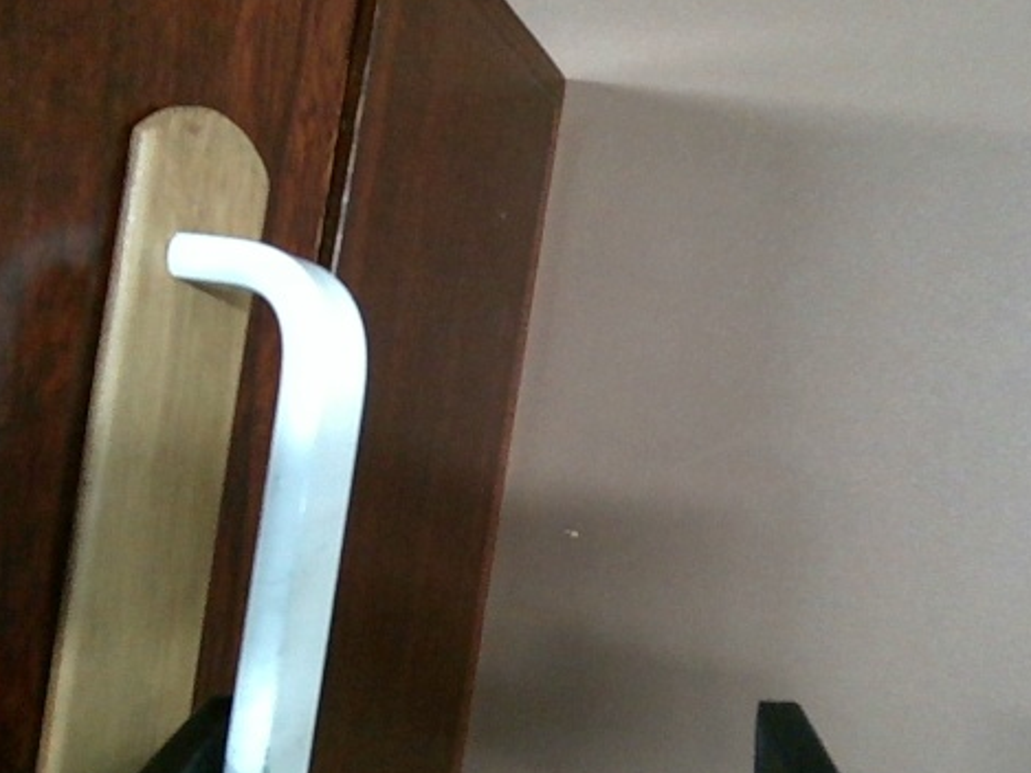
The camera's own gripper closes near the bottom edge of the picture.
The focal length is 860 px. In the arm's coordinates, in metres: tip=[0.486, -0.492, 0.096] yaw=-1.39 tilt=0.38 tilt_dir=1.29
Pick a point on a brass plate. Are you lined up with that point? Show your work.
Brass plate: at (148, 525)
Going straight down, the gripper lands at: (643, 648)
Gap right in the picture ≈ -0.042 m
Gap up in the picture ≈ 0.044 m
Picture right, in the arm's axes = (cos(yaw), sin(yaw)) = (cos(-1.39), sin(-1.39)) = (0.180, -0.984)
Picture up, in the arm's axes = (-sin(yaw), cos(yaw)) = (0.984, 0.180)
Move = gap right × picture right + gap up × picture up = -0.042 × (0.180, -0.984) + 0.044 × (0.984, 0.180) = (0.036, 0.049) m
New position = tip + move = (0.486, -0.492) + (0.036, 0.049) = (0.522, -0.443) m
Distance to move = √(0.036² + 0.049²) = 0.061 m
Lined up (within 0.02 m)? 0.061 ≥ 0.02, so no
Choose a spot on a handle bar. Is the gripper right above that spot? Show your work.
Handle bar: at (300, 547)
Going straight down, the gripper lands at: (643, 648)
Gap right in the picture ≈ -0.009 m
Gap up in the picture ≈ 0.041 m
Picture right, in the arm's axes = (cos(yaw), sin(yaw)) = (cos(-1.39), sin(-1.39)) = (0.180, -0.984)
Picture up, in the arm's axes = (-sin(yaw), cos(yaw)) = (0.984, 0.180)
Move = gap right × picture right + gap up × picture up = -0.009 × (0.180, -0.984) + 0.041 × (0.984, 0.180) = (0.039, 0.016) m
New position = tip + move = (0.486, -0.492) + (0.039, 0.016) = (0.525, -0.476) m
Distance to move = √(0.039² + 0.016²) = 0.042 m
Lined up (within 0.02 m)? 0.042 ≥ 0.02, so no
